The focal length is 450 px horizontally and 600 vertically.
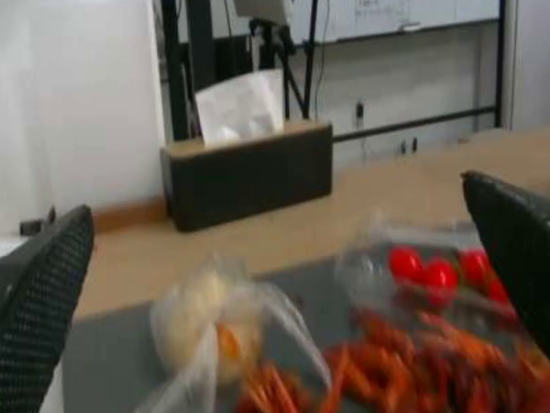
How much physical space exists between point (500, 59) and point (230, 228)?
3021 mm

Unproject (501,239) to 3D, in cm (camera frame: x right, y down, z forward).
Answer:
(5.3, 0.5, 11.0)

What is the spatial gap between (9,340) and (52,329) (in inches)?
0.64

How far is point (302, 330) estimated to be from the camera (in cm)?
32.2

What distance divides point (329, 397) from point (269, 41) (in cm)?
176.1

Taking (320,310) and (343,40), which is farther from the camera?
(343,40)

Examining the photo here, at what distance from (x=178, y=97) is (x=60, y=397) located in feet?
3.273

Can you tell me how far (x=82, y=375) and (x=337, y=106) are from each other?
265.6cm

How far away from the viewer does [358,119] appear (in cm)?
295.5

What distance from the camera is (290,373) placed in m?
0.327

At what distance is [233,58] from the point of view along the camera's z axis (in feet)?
7.944

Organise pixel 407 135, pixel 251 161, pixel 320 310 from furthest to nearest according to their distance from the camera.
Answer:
pixel 407 135 > pixel 251 161 > pixel 320 310

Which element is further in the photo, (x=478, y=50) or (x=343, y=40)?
(x=478, y=50)

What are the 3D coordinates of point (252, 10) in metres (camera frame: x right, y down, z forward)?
(-0.072, -0.463, 1.375)

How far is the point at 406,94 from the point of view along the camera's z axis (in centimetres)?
303.1

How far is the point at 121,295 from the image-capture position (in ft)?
1.473

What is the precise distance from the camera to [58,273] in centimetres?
9.5

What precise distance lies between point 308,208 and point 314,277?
6.54 inches

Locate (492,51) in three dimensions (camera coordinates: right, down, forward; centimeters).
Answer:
(152.9, -82.3, 321.7)

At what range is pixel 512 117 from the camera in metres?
3.034

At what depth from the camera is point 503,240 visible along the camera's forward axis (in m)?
0.109

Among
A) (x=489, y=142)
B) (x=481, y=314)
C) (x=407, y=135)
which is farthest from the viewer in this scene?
(x=407, y=135)

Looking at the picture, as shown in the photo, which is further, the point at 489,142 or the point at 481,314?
the point at 489,142
